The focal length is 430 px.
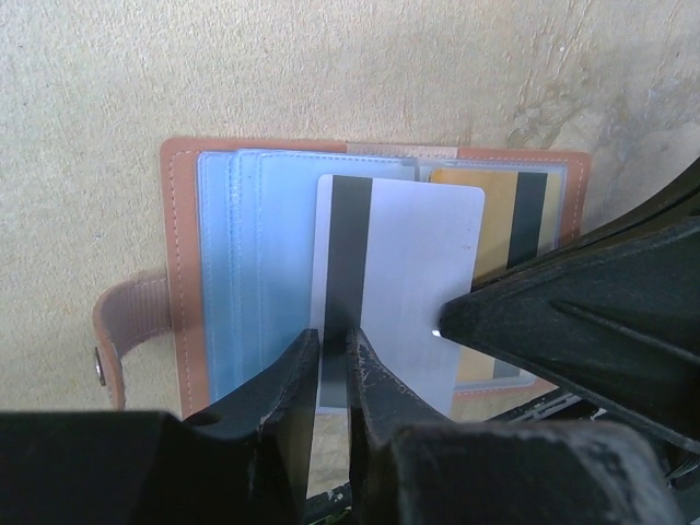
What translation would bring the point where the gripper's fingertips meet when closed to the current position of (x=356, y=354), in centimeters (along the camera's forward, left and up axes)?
(-3.5, -0.8, 0.1)

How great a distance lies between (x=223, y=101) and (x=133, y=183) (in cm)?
3.7

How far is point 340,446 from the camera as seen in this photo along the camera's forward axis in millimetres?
179

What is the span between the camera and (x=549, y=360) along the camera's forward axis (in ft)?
0.441

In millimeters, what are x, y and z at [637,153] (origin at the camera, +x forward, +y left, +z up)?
(191, -128, 51)

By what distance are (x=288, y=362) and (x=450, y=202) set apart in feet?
0.266

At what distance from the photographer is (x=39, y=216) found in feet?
0.397

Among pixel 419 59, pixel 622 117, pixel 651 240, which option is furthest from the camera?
pixel 622 117

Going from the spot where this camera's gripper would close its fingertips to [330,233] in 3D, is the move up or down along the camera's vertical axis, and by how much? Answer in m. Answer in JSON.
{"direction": "up", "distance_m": 0.036}

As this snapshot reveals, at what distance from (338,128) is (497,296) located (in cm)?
7.6

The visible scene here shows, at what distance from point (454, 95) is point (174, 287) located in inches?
4.66

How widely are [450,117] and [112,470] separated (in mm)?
153

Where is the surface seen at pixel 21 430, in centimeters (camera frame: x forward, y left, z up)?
(3.2, 2.5, -1.2)

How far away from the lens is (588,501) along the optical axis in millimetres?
29

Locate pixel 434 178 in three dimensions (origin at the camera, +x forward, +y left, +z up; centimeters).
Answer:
(15.3, -2.9, 3.1)

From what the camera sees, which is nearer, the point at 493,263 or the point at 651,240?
the point at 651,240

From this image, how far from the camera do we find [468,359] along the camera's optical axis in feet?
0.581

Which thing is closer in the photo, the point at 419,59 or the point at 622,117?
the point at 419,59

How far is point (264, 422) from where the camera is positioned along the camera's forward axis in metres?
0.069

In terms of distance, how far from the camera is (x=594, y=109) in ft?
0.580

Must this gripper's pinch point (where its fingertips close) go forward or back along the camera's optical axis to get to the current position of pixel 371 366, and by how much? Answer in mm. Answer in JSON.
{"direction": "back", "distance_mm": 45}

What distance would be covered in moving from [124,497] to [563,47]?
19.5 cm

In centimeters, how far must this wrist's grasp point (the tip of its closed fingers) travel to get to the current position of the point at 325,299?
1.4

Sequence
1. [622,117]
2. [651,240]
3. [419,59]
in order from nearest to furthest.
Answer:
[651,240]
[419,59]
[622,117]

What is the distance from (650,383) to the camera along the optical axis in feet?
0.414

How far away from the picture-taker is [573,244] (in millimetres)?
137

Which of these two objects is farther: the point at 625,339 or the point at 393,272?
the point at 393,272
